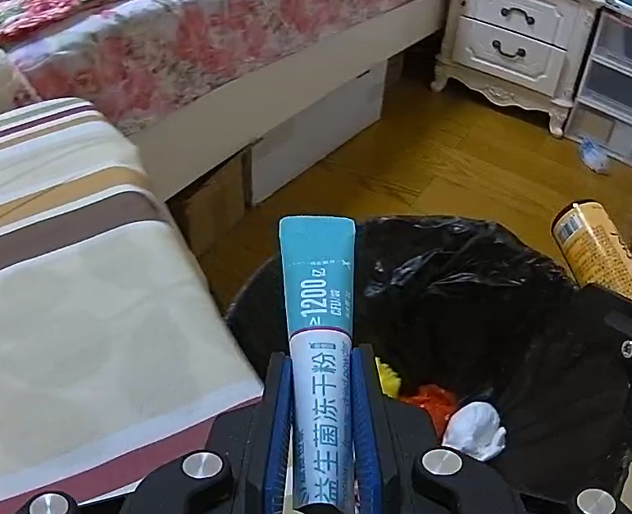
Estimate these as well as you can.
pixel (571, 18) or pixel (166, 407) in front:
pixel (166, 407)
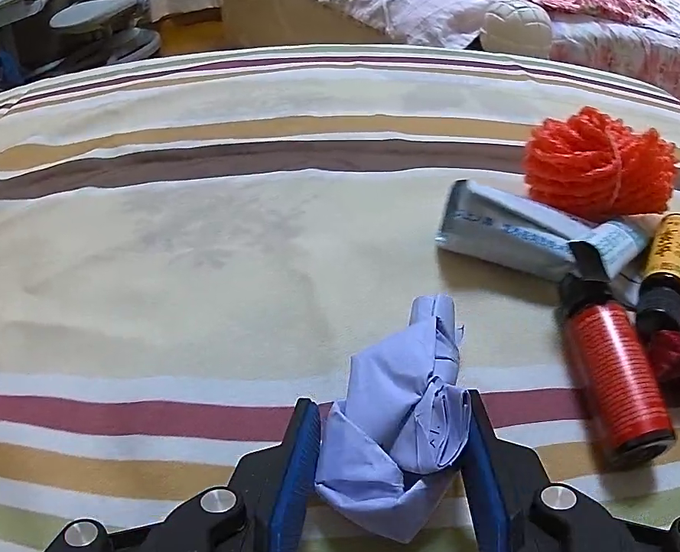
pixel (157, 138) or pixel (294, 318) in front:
pixel (294, 318)
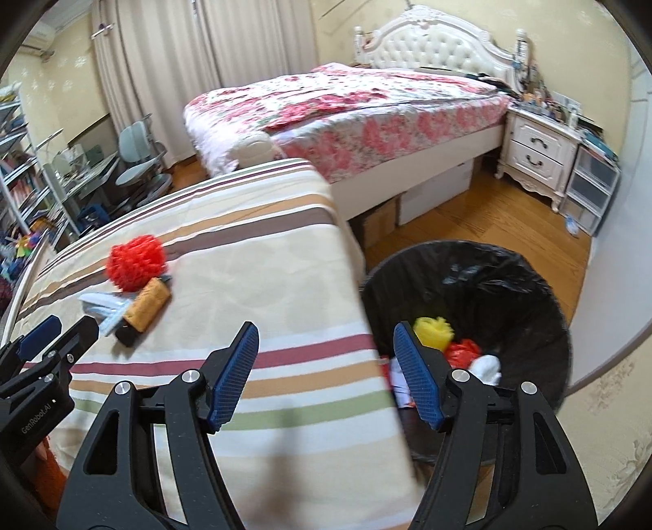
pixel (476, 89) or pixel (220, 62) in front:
pixel (476, 89)
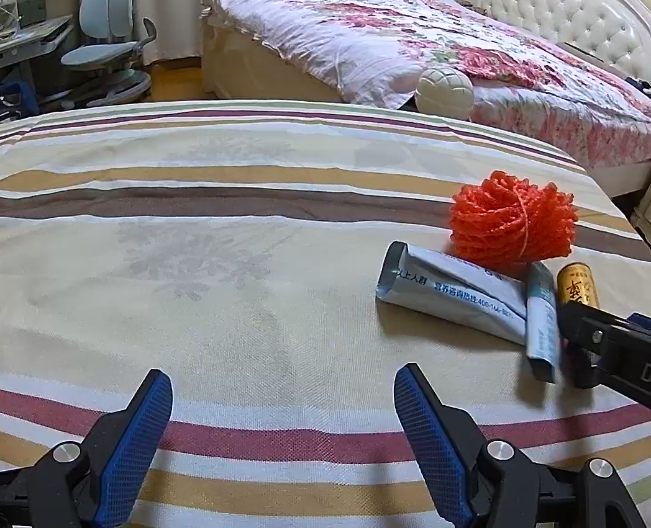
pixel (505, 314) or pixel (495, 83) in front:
pixel (505, 314)
